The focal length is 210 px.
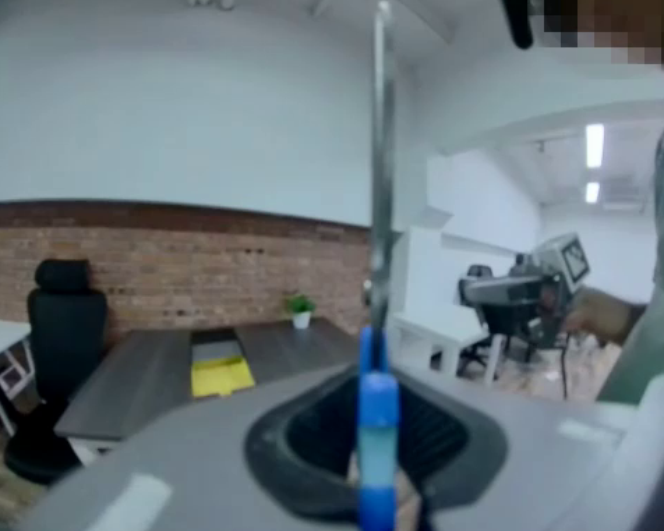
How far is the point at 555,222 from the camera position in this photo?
11.682 feet

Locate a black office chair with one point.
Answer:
(60, 324)

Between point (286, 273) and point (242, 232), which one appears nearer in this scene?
point (242, 232)

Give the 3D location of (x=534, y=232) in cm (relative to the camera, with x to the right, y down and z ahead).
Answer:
(484.8, -81.2, 363.5)

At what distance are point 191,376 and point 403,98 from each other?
89.06 inches

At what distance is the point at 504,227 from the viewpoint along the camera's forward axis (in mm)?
2550

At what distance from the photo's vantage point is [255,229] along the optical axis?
1208 millimetres

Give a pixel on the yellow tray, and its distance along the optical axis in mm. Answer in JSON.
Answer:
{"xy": [222, 376], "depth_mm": 683}

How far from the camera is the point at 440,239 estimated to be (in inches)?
66.20

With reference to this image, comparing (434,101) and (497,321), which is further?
(434,101)

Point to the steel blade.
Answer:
(380, 142)

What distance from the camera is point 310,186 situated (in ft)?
3.880

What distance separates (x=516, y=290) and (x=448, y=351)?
106.9 centimetres

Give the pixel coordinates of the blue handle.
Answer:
[375, 455]

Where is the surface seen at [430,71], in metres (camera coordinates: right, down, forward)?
(0.801, -1.734, 1.316)

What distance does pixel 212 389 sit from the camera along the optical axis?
1.988 ft

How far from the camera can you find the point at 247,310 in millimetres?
1220

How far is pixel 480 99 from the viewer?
3.221ft

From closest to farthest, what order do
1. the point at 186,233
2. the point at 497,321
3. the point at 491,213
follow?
the point at 497,321 → the point at 186,233 → the point at 491,213

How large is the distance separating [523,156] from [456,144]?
2.725m

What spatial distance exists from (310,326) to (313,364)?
41.3cm
